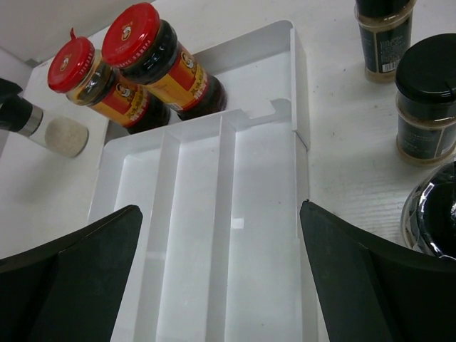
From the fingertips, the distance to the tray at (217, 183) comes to 13.0 cm.
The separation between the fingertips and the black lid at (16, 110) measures 39.3 cm.
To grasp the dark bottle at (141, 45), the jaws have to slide left.
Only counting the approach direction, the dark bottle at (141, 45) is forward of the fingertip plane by 15.4 cm.
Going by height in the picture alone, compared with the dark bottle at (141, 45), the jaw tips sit lower.
